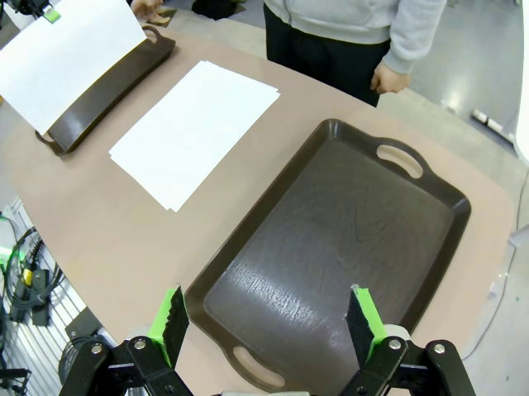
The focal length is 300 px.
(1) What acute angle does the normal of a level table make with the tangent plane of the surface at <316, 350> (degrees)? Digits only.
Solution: 90
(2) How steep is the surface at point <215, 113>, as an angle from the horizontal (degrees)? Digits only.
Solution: 0
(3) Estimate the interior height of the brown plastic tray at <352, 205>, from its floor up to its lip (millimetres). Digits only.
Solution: 22
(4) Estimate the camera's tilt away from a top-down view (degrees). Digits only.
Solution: 24
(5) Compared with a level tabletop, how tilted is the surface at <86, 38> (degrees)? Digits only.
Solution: 70
